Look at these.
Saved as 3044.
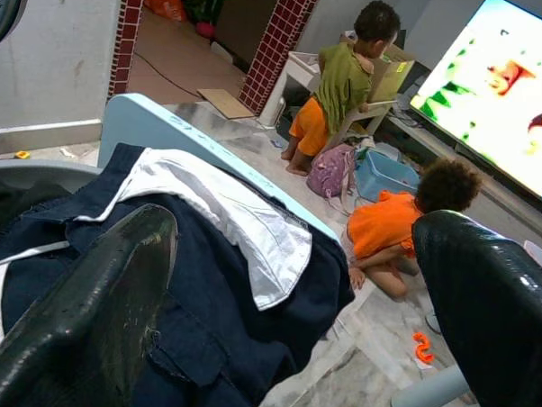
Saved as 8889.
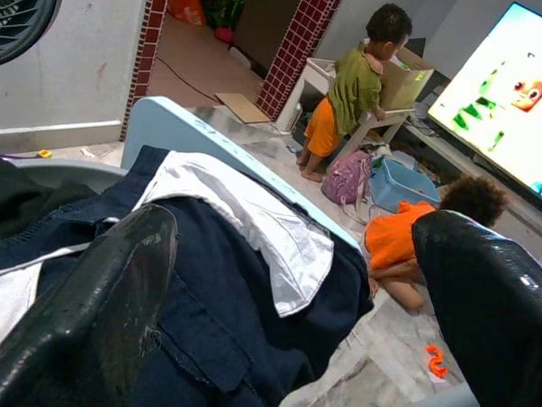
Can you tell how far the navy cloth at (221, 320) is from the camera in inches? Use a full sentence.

From the lens, the navy cloth at (221, 320) is about 11.5 in away.

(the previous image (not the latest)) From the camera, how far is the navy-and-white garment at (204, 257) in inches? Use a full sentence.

Measured from the camera, the navy-and-white garment at (204, 257) is 13.2 in away.

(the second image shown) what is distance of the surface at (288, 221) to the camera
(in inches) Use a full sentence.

From the lens, the surface at (288, 221) is about 15.5 in away.

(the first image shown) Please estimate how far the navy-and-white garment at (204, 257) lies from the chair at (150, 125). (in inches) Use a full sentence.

The vector from the navy-and-white garment at (204, 257) to the chair at (150, 125) has a length of 8.8 in.

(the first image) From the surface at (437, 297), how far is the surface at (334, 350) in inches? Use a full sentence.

The straight-line distance between the surface at (437, 297) and the surface at (334, 350) is 41.6 in.

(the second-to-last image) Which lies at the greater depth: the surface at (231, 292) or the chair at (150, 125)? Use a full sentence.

For the surface at (231, 292) versus the chair at (150, 125), the deeper object is the chair at (150, 125).

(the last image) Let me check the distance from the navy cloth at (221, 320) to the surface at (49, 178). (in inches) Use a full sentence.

The direct distance between the navy cloth at (221, 320) and the surface at (49, 178) works out to 9.8 in.

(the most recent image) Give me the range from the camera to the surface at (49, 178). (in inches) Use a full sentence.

From the lens, the surface at (49, 178) is about 15.2 in away.

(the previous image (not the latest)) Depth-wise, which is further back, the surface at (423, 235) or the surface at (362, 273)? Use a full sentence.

Seen from the camera, of the surface at (423, 235) and the surface at (362, 273) the further one is the surface at (362, 273).

